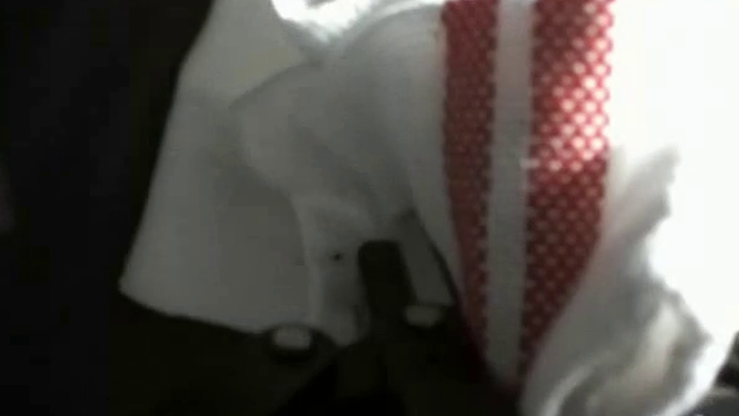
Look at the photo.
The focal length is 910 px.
Depth to point 529,378, please. 11 centimetres or so.
I want to know how far point 728,385 is from the camera. Roughly 12 centimetres.
How far away from the viewer does point 55,168 sit? Maybe 18 centimetres.
Is point 472,61 further away from the camera than point 278,117? No.
Which is the far one, point 72,260 or point 676,353? Point 72,260, by depth.
